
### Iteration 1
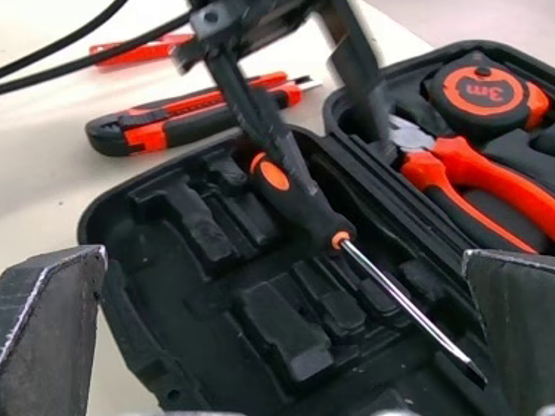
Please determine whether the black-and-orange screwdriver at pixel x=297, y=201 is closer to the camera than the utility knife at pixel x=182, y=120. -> Yes
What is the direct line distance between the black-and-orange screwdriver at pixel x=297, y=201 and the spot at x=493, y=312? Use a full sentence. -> In the real scene, the black-and-orange screwdriver at pixel x=297, y=201 and the spot at x=493, y=312 are separated by 185mm, point to point.
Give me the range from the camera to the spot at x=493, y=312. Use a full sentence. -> In camera coordinates, the spot at x=493, y=312 has a depth of 96mm.

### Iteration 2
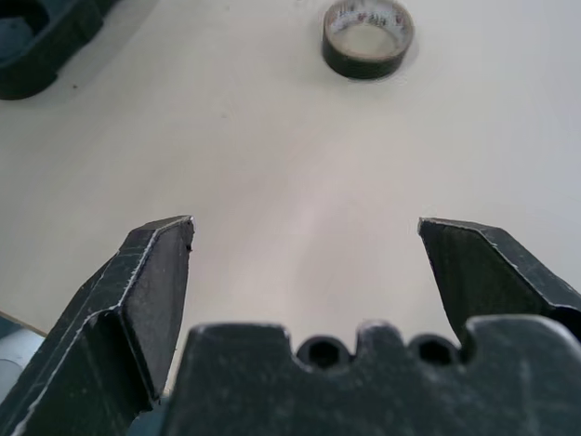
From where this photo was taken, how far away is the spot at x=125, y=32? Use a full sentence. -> From the lens, the spot at x=125, y=32 is about 237mm away.
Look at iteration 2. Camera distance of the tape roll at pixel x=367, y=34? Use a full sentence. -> The tape roll at pixel x=367, y=34 is at a depth of 240mm.
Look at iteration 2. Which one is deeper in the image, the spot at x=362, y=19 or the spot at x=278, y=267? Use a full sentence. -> Of the two, the spot at x=278, y=267 and the spot at x=362, y=19, the farther is the spot at x=362, y=19.
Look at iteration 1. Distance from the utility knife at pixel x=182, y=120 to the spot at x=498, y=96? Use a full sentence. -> The segment joining the spot at x=498, y=96 and the utility knife at pixel x=182, y=120 has a length of 185mm.
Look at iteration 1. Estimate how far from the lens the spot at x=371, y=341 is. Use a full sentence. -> The spot at x=371, y=341 is at a depth of 251mm.
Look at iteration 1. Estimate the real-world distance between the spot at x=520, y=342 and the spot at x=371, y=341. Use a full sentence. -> The distance separating the spot at x=520, y=342 and the spot at x=371, y=341 is roughly 169mm.
